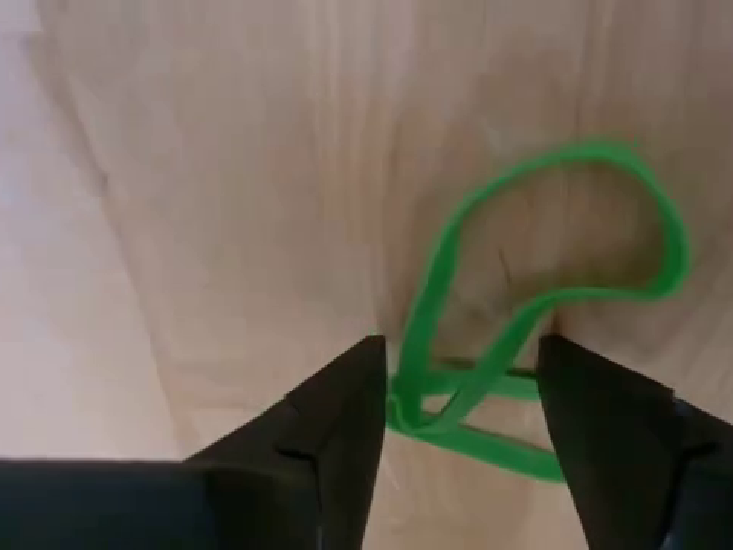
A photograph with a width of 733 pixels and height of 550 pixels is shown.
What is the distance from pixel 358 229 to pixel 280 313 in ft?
0.092

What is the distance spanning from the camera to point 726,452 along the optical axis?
5.5 centimetres

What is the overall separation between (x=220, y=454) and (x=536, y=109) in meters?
0.067

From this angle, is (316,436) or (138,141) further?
(138,141)

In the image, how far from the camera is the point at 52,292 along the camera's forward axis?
0.399 ft

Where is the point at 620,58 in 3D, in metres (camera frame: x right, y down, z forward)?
(0.038, -0.032, 0.070)

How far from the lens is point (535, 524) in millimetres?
126

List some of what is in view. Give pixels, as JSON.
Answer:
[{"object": "green rubber band", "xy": [538, 291]}]

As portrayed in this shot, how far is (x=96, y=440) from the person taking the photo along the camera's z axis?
0.485ft

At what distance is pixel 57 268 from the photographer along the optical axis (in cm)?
11.7

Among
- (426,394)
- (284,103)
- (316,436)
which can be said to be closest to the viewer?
(316,436)

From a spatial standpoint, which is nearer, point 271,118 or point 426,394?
point 271,118

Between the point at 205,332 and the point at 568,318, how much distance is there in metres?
0.080

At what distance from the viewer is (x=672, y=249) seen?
0.082 m

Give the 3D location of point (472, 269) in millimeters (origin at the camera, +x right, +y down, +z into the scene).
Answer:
(20, -1, 93)

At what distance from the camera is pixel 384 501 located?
13.4 centimetres

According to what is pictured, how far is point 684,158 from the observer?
0.244ft

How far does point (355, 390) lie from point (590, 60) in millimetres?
61
